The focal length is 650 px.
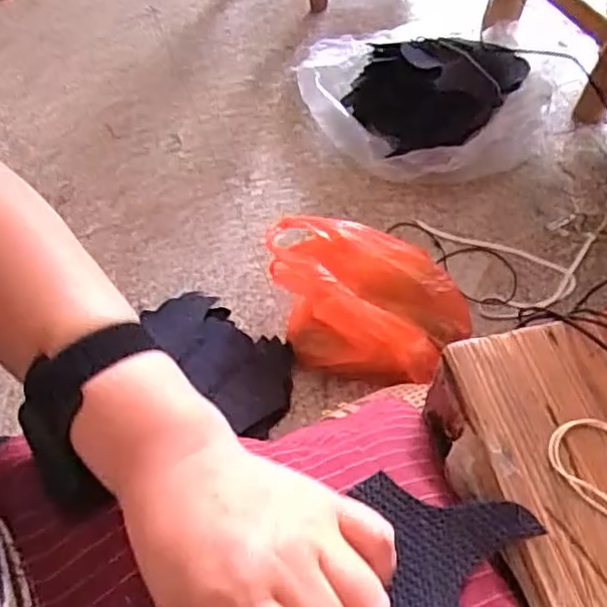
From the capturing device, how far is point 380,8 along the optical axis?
1268 mm

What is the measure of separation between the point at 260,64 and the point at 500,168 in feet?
1.54

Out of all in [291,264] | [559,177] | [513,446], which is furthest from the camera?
[559,177]

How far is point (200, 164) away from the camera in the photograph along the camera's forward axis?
1058 mm

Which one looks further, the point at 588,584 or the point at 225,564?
the point at 588,584

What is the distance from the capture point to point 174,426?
1.010 ft

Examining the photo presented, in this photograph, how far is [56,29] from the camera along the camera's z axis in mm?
1192

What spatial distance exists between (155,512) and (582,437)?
223 mm

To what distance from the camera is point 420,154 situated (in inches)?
38.20

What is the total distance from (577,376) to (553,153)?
77.8 centimetres

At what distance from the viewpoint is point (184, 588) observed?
0.26 meters

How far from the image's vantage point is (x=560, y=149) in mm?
1049

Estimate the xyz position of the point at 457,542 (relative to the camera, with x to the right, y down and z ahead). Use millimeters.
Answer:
(78, 120, 321)

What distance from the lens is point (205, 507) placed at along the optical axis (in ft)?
0.92

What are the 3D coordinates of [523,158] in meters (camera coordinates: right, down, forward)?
(0.353, -0.234, 1.011)

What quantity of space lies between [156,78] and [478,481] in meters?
0.99

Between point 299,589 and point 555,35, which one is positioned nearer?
point 299,589

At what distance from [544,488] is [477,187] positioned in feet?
2.44

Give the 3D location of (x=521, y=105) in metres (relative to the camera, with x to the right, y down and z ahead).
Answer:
(0.360, -0.326, 1.040)

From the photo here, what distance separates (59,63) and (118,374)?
99.5cm

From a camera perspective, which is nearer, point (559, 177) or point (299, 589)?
point (299, 589)

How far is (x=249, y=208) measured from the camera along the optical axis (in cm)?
101.3

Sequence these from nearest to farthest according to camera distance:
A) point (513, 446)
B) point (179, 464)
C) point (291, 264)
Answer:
point (179, 464) < point (513, 446) < point (291, 264)
